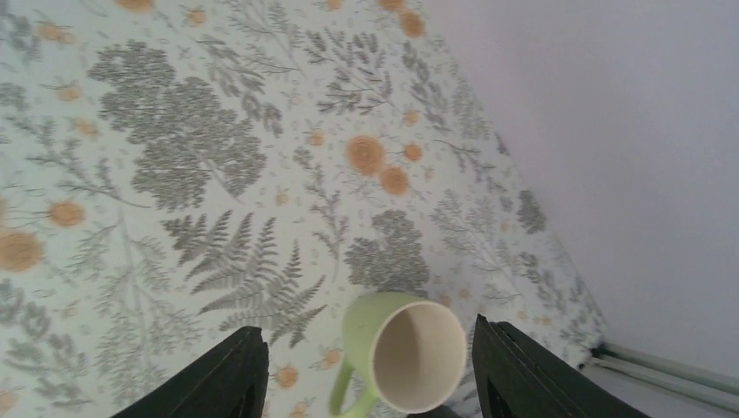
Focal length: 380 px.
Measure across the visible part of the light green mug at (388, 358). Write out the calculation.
Actual size ≈ 9.7 cm
Edge pixels: (345, 351), (463, 371)
Apparent size = √((463 − 345)² + (371 − 351)²) = 120 px
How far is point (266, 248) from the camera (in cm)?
33.5
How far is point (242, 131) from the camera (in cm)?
33.3
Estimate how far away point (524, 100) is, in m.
0.387
